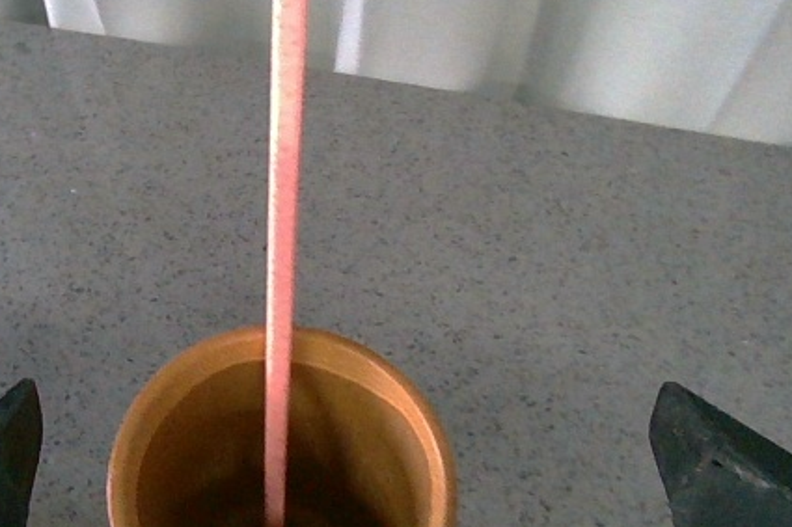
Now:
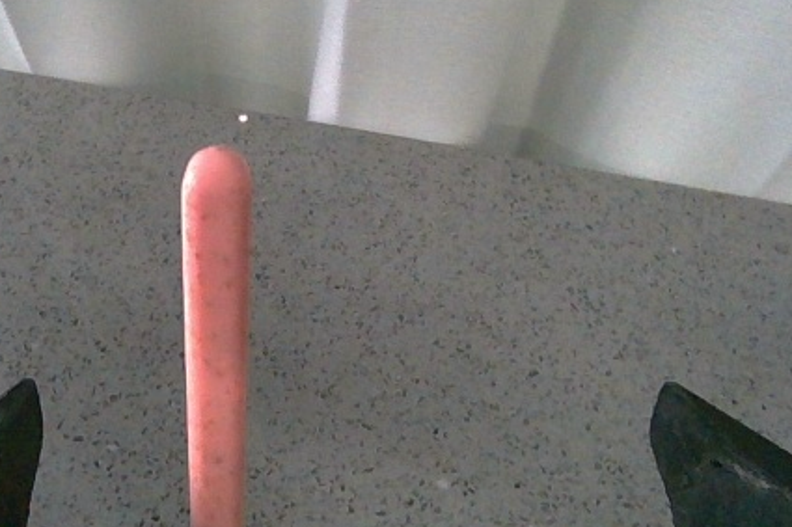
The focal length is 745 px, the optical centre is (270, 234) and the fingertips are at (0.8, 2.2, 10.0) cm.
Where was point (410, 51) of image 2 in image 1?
[419, 7]
